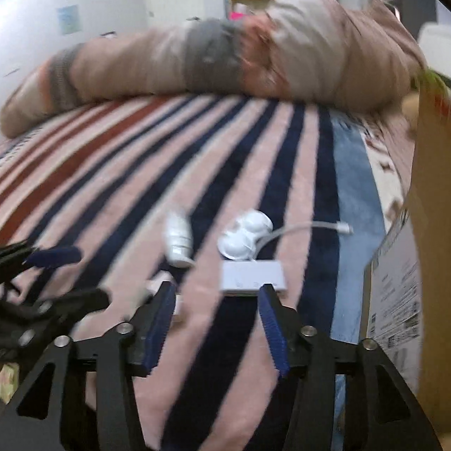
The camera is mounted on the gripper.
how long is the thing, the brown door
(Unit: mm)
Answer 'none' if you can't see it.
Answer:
none
